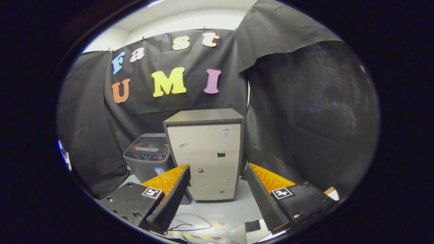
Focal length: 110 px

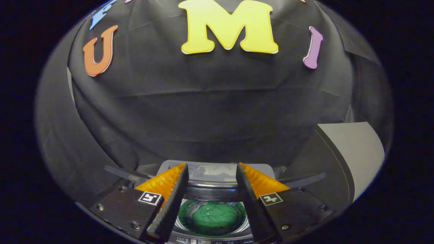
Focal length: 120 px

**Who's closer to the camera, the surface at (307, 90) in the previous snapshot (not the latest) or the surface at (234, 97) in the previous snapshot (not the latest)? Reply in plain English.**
Looks like the surface at (307, 90) in the previous snapshot (not the latest).

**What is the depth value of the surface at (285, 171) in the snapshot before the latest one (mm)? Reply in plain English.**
Close to 552 millimetres.

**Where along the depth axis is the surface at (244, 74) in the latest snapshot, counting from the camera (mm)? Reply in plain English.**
I'd say 345 millimetres.

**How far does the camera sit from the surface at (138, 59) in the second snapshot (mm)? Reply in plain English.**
The camera is 285 millimetres from the surface at (138, 59) in the second snapshot.

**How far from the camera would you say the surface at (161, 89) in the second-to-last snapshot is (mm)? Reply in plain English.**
The depth is 840 millimetres.

